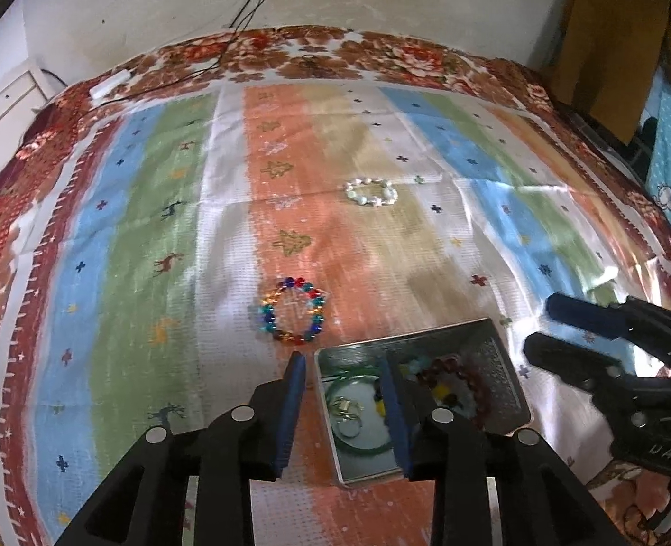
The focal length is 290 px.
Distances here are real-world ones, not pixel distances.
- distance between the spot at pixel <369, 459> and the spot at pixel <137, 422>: 19.4 centimeters
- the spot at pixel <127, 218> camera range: 30.6 centimeters
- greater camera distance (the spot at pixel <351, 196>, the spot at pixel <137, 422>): The spot at pixel <351, 196>
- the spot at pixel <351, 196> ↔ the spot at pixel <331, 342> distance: 19.0 centimeters
